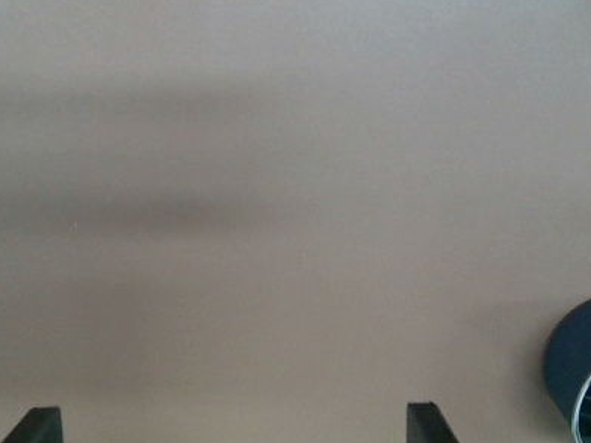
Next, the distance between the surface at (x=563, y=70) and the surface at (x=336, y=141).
Measured point to point, the surface at (x=563, y=70) and the surface at (x=336, y=141) are 208 mm apart.
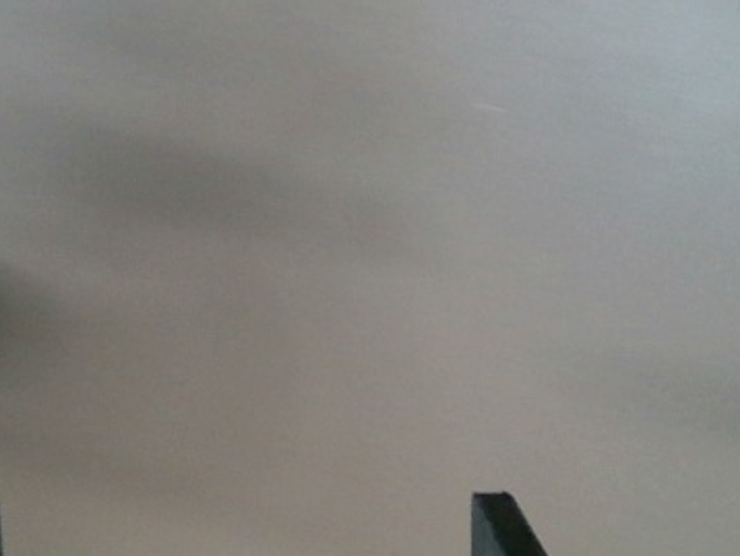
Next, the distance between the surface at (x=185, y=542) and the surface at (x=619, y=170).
Measured point to point, the surface at (x=185, y=542) and the surface at (x=619, y=170) are 305 mm apart.
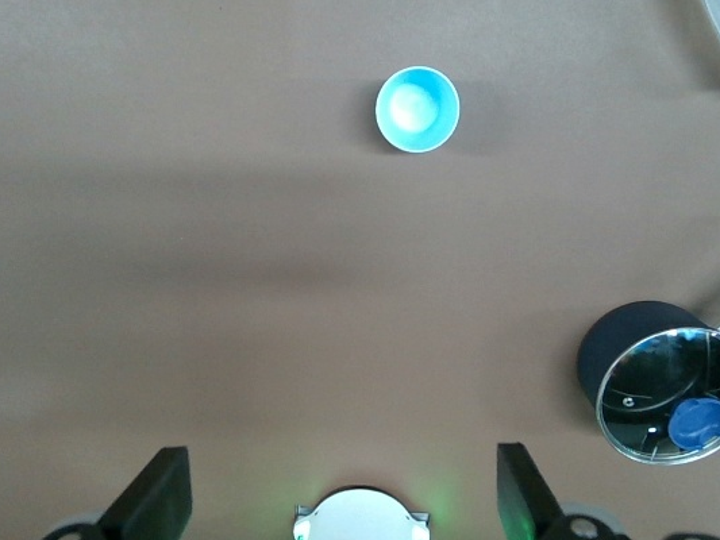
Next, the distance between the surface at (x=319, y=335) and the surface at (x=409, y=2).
Measured point to point, the surface at (x=319, y=335) and the surface at (x=409, y=2) are 384 mm apart.
